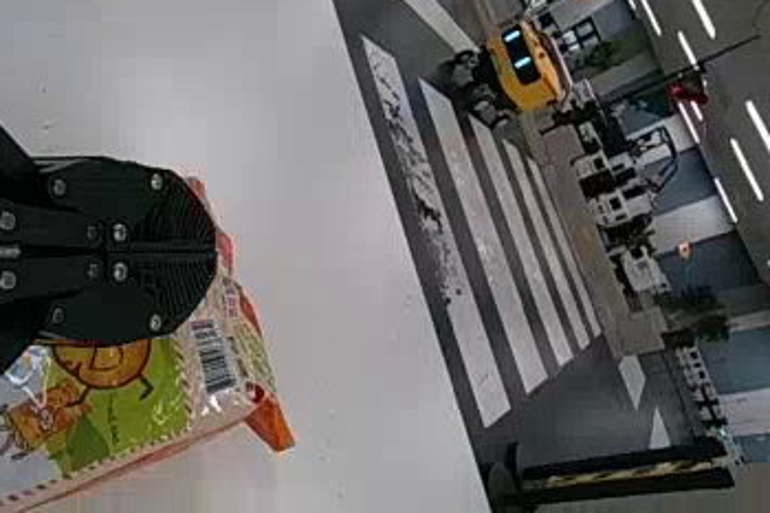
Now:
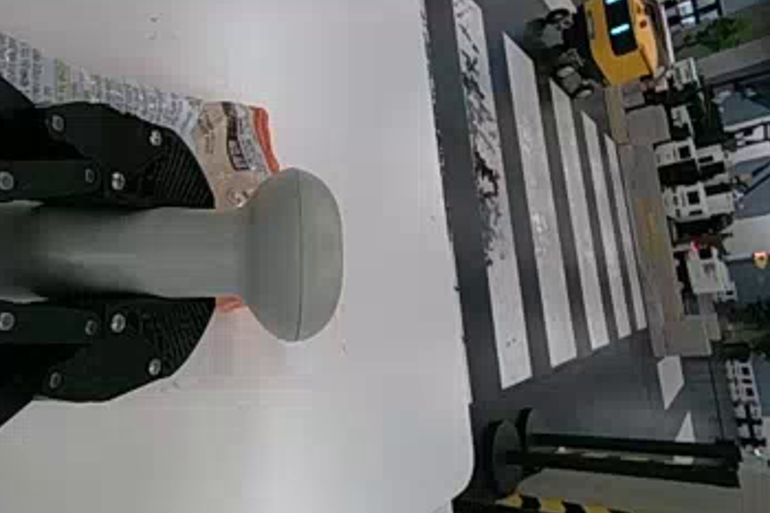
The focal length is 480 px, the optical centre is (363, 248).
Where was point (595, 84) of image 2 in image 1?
[509, 113]
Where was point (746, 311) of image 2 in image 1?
[682, 298]
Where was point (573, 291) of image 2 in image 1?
[530, 313]
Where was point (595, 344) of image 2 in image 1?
[561, 361]
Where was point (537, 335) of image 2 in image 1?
[507, 364]
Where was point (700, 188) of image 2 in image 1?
[619, 193]
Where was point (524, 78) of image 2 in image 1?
[445, 116]
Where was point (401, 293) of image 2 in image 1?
[393, 386]
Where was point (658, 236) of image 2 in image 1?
[593, 244]
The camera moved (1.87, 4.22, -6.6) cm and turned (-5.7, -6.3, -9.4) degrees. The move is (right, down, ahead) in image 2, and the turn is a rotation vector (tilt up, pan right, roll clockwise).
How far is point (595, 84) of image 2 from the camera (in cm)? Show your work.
In image 1: (509, 113)
Lens distortion: small
Without the rotation = (509, 113) rotated by (5.7, 6.3, 9.4) degrees = (601, 85)
Shift in x = 601 − 595 = 6 px, too small to triangulate
Depth ≈ 443.3 cm
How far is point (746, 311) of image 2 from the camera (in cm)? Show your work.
In image 1: (682, 298)
Lens distortion: small
Without the rotation = (682, 298) rotated by (5.7, 6.3, 9.4) degrees = (750, 312)
Shift in x = 750 − 746 = 4 px, too small to triangulate
Depth ≈ 1219.8 cm
